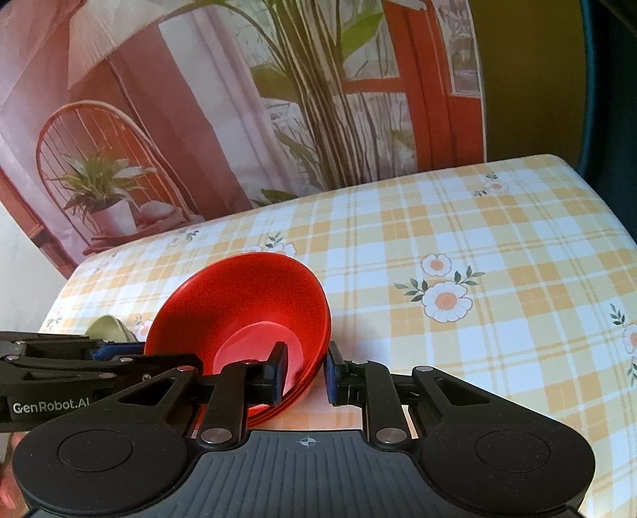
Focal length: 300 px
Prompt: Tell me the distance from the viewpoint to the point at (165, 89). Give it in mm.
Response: Roughly 351mm.

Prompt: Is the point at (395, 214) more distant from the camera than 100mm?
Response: Yep

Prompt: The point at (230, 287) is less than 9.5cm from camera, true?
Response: Nope

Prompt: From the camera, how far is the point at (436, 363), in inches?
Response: It's roughly 7.4in from the lens.

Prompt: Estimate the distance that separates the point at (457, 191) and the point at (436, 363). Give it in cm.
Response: Straight line: 21.4cm.

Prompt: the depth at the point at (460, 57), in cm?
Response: I'd estimate 26.3cm.

